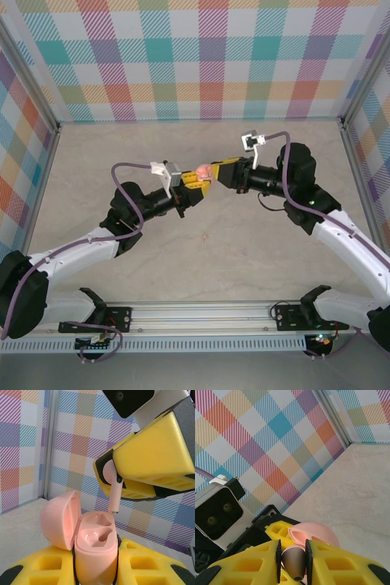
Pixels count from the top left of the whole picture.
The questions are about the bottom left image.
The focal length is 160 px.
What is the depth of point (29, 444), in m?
0.701
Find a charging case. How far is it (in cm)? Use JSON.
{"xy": [94, 550], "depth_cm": 6.5}
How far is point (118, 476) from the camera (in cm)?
8.8
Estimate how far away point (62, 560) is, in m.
0.063
